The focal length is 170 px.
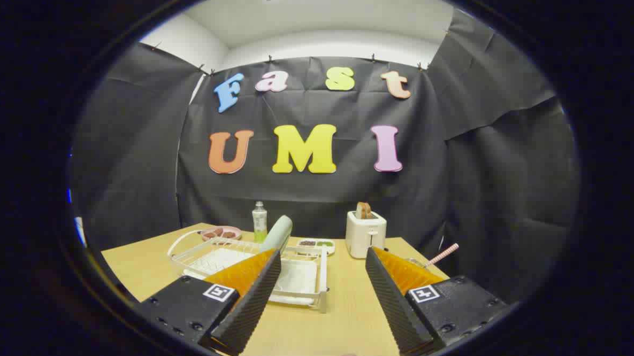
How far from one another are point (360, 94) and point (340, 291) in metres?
1.140

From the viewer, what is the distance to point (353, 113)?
0.947 metres

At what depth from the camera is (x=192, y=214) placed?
88.8 centimetres

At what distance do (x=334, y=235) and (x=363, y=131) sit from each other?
69.3 centimetres

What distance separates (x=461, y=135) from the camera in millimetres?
685

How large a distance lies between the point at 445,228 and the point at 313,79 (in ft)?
4.504

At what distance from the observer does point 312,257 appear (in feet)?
1.777

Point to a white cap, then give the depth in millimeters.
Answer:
[259, 204], 674 millimeters

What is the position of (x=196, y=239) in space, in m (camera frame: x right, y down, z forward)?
(-0.542, 0.302, 0.576)

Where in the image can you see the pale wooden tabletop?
(343,313)

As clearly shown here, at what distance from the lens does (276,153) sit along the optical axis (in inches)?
36.54

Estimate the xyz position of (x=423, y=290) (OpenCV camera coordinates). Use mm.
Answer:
(52, 65, 54)

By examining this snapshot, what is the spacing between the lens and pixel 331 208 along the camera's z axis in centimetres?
89.1

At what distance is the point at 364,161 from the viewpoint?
2.987ft

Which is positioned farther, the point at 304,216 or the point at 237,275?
the point at 304,216

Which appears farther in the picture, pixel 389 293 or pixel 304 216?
pixel 304 216

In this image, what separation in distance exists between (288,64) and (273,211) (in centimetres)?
115.7

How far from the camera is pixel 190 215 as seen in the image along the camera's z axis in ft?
2.912

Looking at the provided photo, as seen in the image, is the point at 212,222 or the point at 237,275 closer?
the point at 237,275
